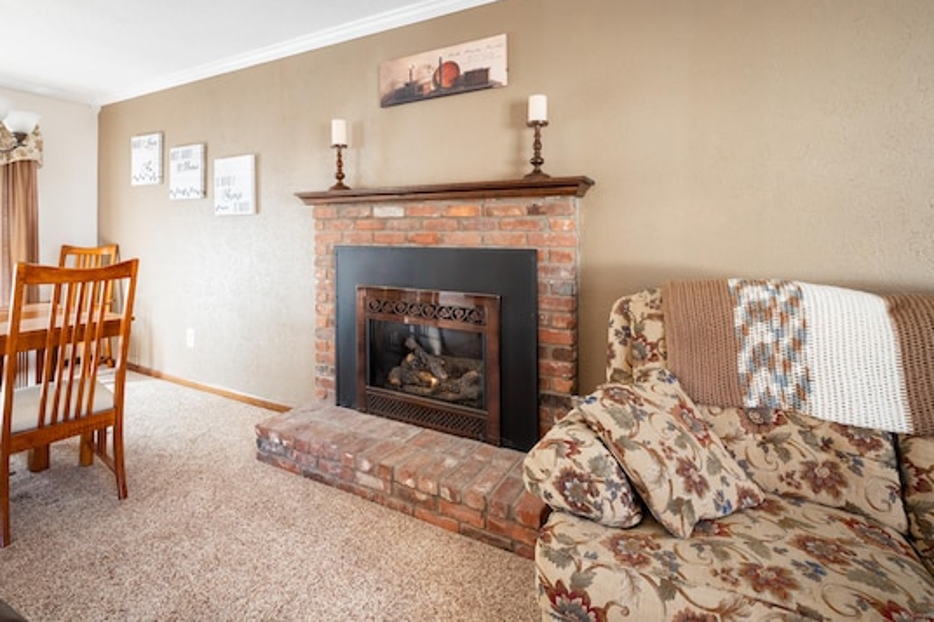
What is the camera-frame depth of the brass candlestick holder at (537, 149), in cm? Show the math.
Opposite edges: (536, 121), (536, 177)
Physical span parallel to the image plane ≈ 24.6 cm
Apparent span = 177 − 121 = 56 px
Focal length ≈ 460 px
Distance = focal length × physical span / apparent span = 460 × 24.6 / 56 = 202.1 cm
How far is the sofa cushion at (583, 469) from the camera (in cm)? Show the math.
Opposite edges: (551, 427), (634, 526)
Physical span parallel to the image plane ≈ 32.6 cm
Apparent span = √((634 − 551)² + (526 − 427)²) = 129 px
Distance = focal length × physical span / apparent span = 460 × 32.6 / 129 = 116.2 cm
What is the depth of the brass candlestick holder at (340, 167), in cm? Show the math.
Opposite edges: (340, 144), (340, 190)
Physical span parallel to the image plane ≈ 26.0 cm
Apparent span = 190 − 144 = 46 px
Distance = focal length × physical span / apparent span = 460 × 26.0 / 46 = 260.0 cm
